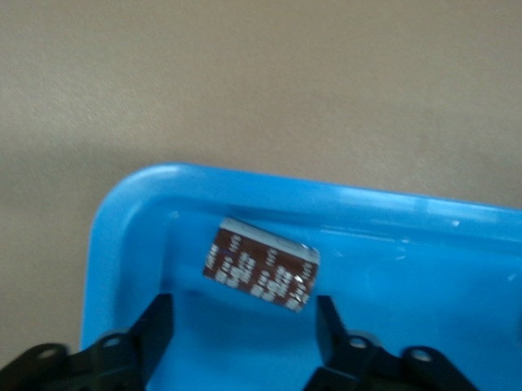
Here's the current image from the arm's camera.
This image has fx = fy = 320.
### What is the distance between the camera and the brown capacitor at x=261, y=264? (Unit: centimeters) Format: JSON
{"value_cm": 13.0}

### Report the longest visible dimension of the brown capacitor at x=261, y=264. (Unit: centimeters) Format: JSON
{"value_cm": 4.5}

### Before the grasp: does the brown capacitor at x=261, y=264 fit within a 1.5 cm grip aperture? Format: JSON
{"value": false}

